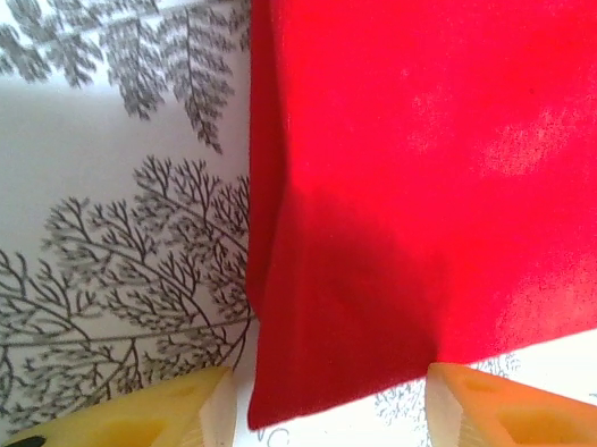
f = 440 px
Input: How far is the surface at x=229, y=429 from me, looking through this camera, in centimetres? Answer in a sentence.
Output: The distance from the camera to the surface at x=229, y=429 is 8.9 cm.
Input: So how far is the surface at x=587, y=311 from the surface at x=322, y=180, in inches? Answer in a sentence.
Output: The surface at x=322, y=180 lies at a distance from the surface at x=587, y=311 of about 4.7 in.
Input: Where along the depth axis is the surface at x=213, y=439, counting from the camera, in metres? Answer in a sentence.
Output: The z-distance from the camera to the surface at x=213, y=439 is 0.079 m.
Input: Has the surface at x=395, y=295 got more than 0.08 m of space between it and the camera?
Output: Yes.
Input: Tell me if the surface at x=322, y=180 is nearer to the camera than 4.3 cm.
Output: No.
